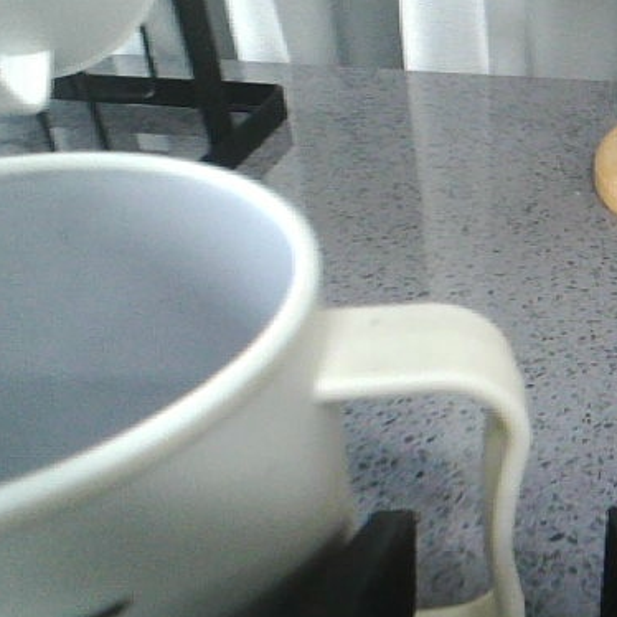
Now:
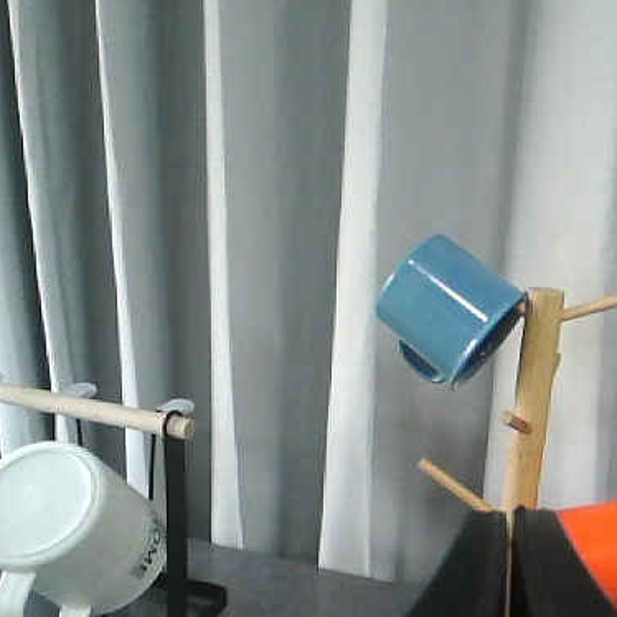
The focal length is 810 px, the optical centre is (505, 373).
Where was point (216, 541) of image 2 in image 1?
[250, 59]
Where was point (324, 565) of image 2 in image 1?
[416, 68]
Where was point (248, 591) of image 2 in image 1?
[314, 100]
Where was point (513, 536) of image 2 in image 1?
on the gripper
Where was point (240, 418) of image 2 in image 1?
out of view
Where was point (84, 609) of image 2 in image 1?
[40, 54]
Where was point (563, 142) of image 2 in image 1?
out of view
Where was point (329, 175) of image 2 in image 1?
out of view
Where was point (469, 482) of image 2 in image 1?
out of view
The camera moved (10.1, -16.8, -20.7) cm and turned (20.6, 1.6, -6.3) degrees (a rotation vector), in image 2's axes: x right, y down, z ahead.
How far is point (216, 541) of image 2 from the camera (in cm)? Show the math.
Match in image 1: (250, 59)
Lens distortion: small
Corrected for the turn = (250, 59) rotated by (-20.6, -1.6, 6.3) degrees = (263, 338)
Shift in y = 338 − 541 = -203 px
Pixels from centre = 338 − 373 = -35 px
Depth = (focal length × move down − pixels from centre × move ahead) ÷ shift = (810 × (-16.8) − (-35) × (-20.7)) ÷ (-203) = (-13608 − 724.5) ÷ (-203) = -14332.5 ÷ (-203) = 70.6 cm
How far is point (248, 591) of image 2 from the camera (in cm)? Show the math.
Match in image 1: (314, 100)
Lens distortion: small
Corrected for the turn = (314, 100) rotated by (-20.6, -1.6, 6.3) degrees = (315, 380)
Shift in y = 380 − 591 = -211 px
Pixels from centre = 380 − 373 = 7 px
Depth = (focal length × move down − pixels from centre × move ahead) ÷ shift = (810 × (-16.8) − 7 × (-20.7)) ÷ (-211) = (-13608 − (-144.9)) ÷ (-211) = -13463.1 ÷ (-211) = 63.8 cm
